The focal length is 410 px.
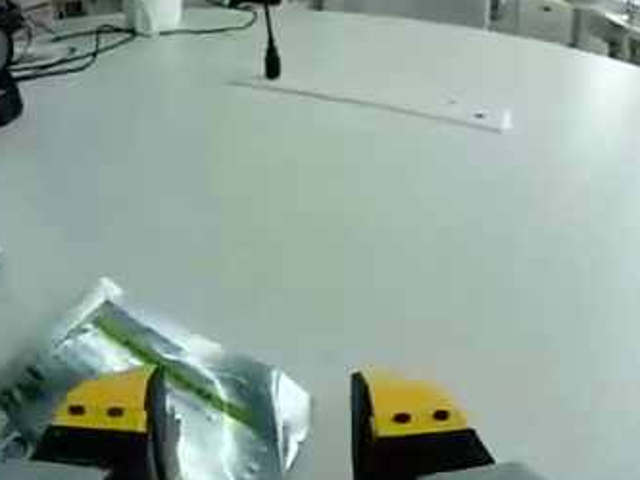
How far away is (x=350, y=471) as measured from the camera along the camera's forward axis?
122mm

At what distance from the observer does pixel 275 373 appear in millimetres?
146

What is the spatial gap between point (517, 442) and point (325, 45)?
0.576m

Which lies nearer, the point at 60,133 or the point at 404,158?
the point at 404,158

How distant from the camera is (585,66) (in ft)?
1.815

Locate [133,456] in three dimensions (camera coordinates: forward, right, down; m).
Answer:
(0.067, -0.035, 0.045)

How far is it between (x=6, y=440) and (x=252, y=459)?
9.3 cm

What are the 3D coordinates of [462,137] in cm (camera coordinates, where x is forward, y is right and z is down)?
(31.5, 11.9, -8.1)

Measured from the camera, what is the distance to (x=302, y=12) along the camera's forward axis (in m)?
0.865

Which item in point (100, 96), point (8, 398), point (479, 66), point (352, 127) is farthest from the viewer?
point (479, 66)

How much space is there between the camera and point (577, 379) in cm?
14.2

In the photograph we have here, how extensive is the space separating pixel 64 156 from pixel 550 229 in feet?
1.208

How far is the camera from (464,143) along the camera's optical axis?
30.6cm

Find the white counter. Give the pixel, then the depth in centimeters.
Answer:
[502,262], 20.1 centimeters

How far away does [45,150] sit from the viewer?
0.982 ft

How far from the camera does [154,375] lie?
9.9 centimetres

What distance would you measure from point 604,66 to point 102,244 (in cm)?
81.1

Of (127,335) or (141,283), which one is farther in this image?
(141,283)
